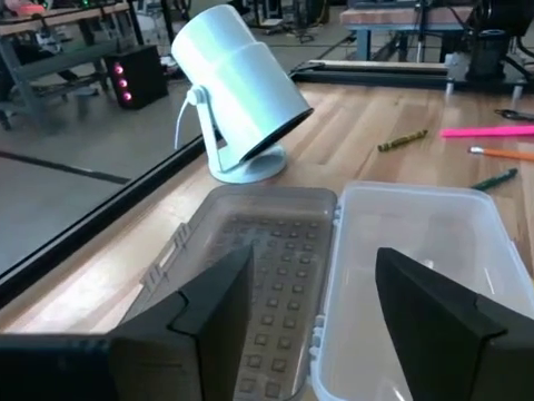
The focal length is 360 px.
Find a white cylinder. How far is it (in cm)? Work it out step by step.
Pixel: (227, 62)
Opposite edges: (209, 96), (272, 54)
Size in pixels = √((272 − 209)² + (96 − 54)²) = 76 px
Actual size ≈ 8.4 cm
Distance = focal length × actual size ÷ size in pixels = 360 × 8.4 ÷ 76 = 39.8 cm
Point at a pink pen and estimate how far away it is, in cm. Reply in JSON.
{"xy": [516, 129], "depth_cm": 49.3}
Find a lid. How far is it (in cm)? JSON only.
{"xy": [437, 223], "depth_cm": 35.0}
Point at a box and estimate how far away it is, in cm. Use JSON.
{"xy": [316, 234], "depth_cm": 35.0}
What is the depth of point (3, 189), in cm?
249.9
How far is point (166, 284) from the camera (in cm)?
29.7
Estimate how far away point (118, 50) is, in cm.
369.5
